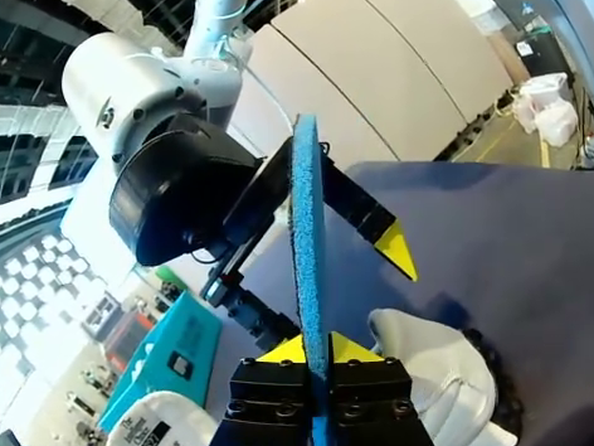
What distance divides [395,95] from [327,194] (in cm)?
221.6

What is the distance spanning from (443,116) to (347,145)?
3.096 ft

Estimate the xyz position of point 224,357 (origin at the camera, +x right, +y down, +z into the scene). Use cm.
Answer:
(-16.3, 28.7, 51.2)

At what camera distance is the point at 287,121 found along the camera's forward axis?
6.746ft

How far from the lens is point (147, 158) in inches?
3.91

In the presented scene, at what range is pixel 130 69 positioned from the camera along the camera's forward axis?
0.159 meters

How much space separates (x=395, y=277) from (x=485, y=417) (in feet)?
0.769

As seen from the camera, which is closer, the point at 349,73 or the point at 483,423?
the point at 483,423

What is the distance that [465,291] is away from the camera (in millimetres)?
207

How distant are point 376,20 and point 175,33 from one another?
4.357m

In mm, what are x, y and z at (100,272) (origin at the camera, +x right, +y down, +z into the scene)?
(-1311, 309, 1384)

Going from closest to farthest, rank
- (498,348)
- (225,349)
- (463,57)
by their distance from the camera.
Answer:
(498,348) → (225,349) → (463,57)

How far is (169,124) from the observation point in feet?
0.531

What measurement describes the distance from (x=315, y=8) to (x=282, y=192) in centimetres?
234.0

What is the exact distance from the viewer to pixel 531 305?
13.7 centimetres

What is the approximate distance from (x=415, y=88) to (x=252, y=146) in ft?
4.869

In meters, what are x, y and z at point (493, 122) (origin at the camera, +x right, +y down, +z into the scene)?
(1.773, -0.948, 1.821)

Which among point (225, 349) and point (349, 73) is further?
point (349, 73)

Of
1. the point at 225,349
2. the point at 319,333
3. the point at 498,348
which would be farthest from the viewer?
the point at 225,349

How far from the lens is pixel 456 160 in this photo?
191.1cm

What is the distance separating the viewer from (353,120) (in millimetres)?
2014

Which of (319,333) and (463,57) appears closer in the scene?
(319,333)

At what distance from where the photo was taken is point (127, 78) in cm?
15.5
